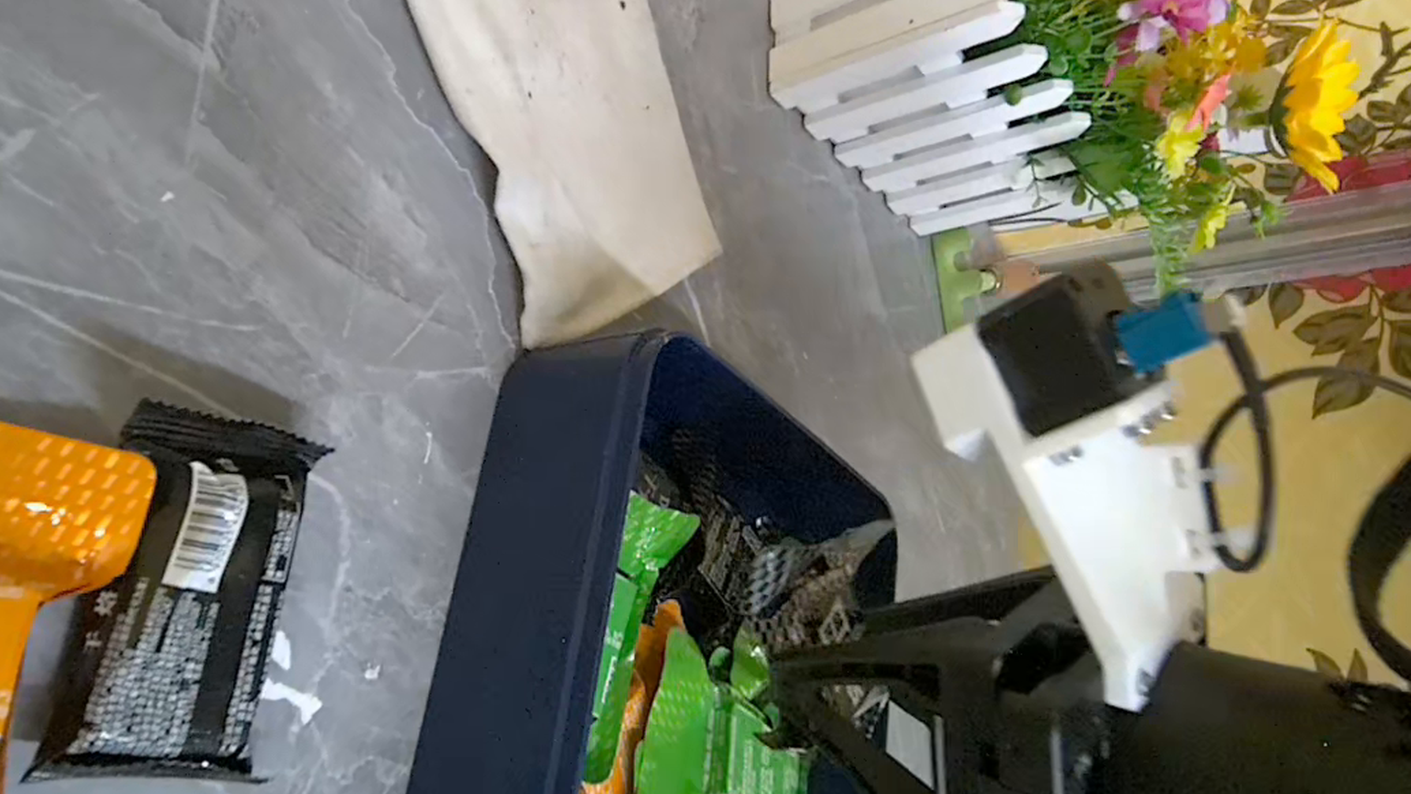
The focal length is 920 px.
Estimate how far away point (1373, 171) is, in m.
0.657
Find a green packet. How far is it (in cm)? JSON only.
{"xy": [657, 530], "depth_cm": 30.1}
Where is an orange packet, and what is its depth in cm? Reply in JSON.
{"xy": [647, 666], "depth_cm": 31.4}
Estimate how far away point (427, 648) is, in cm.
27.0
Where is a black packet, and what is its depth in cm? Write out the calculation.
Position in the image: (156, 700)
Edges: (95, 591), (270, 633)
Size in pixels = √((270 − 95)² + (633 − 591)²) = 180 px
Physical size ≈ 3.8 cm
Depth = focal length × physical size / size in pixels = 920 × 3.8 / 180 = 19.4 cm
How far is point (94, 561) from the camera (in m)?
0.191
